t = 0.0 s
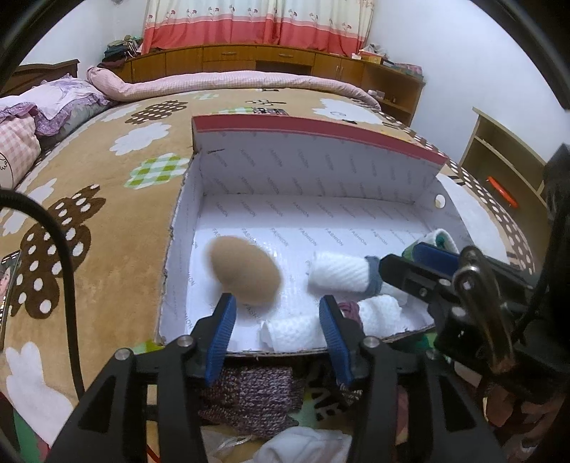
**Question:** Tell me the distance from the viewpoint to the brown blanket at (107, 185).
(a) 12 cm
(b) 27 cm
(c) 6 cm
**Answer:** b

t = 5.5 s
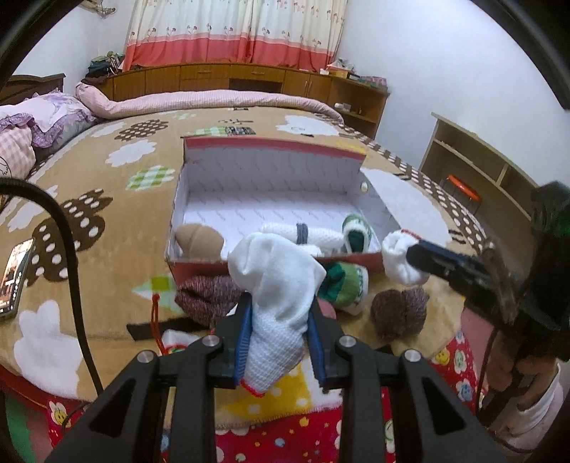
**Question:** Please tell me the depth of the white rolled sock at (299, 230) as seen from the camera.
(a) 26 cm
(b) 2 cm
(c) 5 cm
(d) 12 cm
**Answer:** a

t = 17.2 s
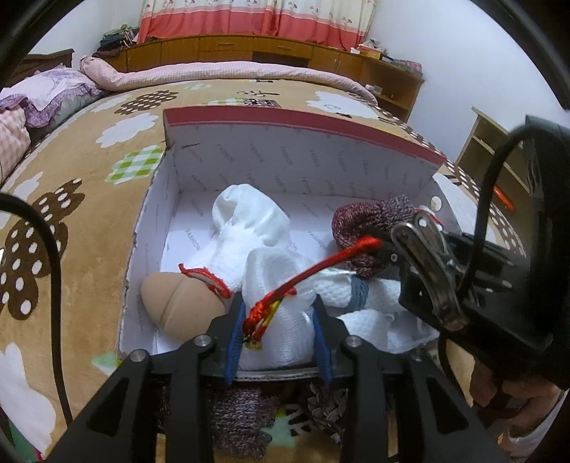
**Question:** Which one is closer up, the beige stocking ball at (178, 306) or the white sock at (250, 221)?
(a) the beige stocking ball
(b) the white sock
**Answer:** a

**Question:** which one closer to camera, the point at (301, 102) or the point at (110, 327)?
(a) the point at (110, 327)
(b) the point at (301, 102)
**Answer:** a

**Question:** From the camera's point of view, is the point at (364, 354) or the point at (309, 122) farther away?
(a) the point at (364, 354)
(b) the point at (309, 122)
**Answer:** b

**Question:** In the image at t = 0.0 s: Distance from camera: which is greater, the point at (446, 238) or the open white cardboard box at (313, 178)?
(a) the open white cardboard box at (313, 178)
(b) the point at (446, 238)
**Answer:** a

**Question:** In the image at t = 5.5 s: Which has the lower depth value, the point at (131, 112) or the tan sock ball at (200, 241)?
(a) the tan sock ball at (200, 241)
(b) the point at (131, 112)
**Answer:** a

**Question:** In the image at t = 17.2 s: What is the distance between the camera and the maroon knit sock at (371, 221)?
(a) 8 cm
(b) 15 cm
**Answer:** b

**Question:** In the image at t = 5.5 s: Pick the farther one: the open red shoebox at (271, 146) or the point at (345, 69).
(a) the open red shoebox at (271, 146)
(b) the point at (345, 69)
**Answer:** b

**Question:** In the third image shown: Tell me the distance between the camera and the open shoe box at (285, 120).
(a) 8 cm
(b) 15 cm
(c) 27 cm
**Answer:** b

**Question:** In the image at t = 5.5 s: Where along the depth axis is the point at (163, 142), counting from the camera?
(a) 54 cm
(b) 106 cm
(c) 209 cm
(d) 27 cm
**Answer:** a

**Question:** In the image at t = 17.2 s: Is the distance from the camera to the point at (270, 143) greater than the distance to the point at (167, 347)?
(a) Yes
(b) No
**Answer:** a

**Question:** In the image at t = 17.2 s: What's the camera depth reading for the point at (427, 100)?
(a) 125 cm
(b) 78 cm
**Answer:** a

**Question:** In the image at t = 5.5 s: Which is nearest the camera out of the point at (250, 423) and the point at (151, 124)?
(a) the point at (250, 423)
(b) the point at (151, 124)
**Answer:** a

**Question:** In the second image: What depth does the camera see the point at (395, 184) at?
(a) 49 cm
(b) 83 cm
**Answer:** a

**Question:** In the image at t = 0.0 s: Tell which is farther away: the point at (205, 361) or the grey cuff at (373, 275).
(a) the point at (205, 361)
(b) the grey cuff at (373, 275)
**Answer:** b

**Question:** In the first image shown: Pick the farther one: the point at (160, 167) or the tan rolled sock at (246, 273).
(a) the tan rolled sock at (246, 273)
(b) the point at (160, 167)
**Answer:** b

